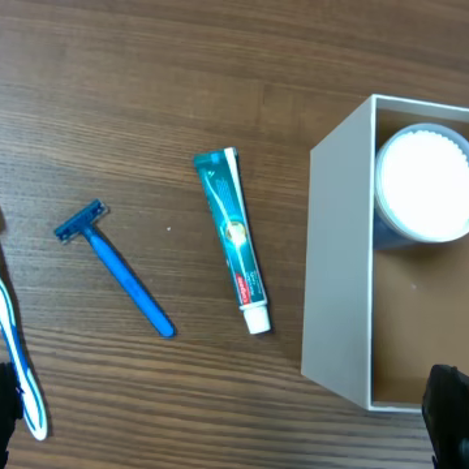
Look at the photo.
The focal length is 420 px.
Question: Getting the jar at 431,181 to the blue razor at 115,269 means moving it which way on screen, right or left?
Answer: Left.

Question: From the wrist camera's view, toward which side should the white-and-blue toothbrush at 0,306 be moved to get in line with the gripper?
Answer: Right.

Question: When the tube at 233,242 is moved to the white-and-blue toothbrush at 0,306, does it go right or left in the photo?
Answer: Left.

Question: To reach the jar at 431,181, which vertical direction in the picture must the blue razor at 115,269 travel?
Answer: Up.

Question: Does the jar at 431,181 need to move down or up in the image so that it reaches the white-and-blue toothbrush at 0,306?
Answer: Down.

